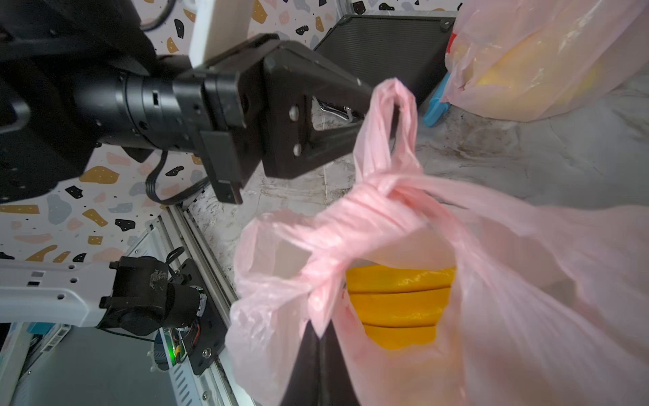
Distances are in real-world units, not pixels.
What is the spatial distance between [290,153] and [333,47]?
0.47m

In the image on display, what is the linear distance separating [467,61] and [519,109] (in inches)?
3.40

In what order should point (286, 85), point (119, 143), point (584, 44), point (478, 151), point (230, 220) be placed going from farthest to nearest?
1. point (230, 220)
2. point (478, 151)
3. point (584, 44)
4. point (119, 143)
5. point (286, 85)

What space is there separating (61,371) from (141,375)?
0.26 meters

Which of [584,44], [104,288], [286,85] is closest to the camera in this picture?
[286,85]

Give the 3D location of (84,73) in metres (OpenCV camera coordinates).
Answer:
(-0.139, -0.070, 0.134)

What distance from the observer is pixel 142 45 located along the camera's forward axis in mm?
126

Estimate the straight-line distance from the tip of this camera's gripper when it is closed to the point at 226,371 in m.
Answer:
0.34

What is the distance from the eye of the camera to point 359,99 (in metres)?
0.12

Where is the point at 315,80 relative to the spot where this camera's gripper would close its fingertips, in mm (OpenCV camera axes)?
(-3, -108, 20)

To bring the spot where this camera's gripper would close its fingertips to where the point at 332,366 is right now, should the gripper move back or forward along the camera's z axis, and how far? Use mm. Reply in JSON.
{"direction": "back", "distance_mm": 27}

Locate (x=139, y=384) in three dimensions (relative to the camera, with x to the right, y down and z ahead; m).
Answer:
(-0.313, 0.295, 0.393)

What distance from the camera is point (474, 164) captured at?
32.6 centimetres

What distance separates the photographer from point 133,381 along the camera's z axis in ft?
1.32

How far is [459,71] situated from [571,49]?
105 millimetres

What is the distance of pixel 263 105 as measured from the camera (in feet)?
0.38

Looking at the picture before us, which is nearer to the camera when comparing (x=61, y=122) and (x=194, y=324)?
(x=61, y=122)

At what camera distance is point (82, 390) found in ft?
1.45

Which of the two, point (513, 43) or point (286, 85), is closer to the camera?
point (286, 85)

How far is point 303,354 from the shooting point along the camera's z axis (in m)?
0.07

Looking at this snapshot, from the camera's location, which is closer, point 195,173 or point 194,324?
point 194,324

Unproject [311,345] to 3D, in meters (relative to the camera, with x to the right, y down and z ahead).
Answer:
(-0.003, 0.045, 0.076)

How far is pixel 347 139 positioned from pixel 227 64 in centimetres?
7.5

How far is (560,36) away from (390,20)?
1.036 feet

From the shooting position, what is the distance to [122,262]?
30.8 cm

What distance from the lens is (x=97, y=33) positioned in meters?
0.11

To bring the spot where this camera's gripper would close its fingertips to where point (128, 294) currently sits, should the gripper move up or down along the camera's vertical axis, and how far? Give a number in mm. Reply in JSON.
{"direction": "down", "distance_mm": 62}
